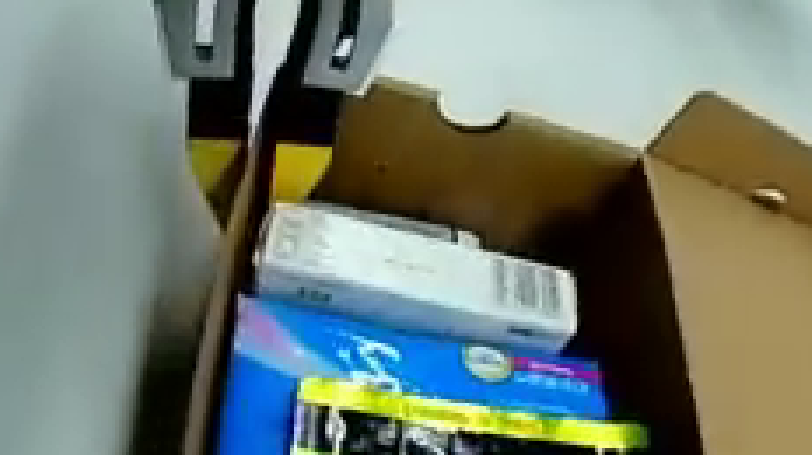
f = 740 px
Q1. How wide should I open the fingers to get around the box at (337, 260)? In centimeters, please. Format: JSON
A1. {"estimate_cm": 3.5}

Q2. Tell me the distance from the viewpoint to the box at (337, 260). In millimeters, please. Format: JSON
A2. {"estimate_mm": 246}

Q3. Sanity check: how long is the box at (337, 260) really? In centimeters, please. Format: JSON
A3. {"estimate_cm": 11.7}

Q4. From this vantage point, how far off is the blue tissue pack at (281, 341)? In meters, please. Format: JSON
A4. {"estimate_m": 0.228}

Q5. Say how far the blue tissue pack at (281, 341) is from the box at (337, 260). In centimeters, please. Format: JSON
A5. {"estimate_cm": 3.5}

